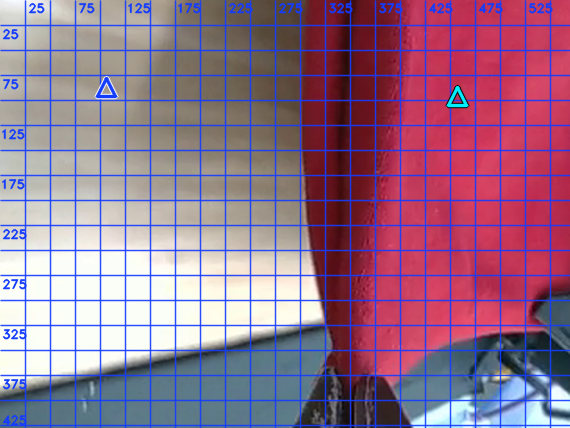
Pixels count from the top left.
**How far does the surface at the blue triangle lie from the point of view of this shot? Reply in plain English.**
The camera is 6.1 in from the surface at the blue triangle.

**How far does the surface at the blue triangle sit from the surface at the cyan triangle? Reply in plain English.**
Just about 4.9 in.

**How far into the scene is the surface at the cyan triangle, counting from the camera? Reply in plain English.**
Looks like 9.3 in.

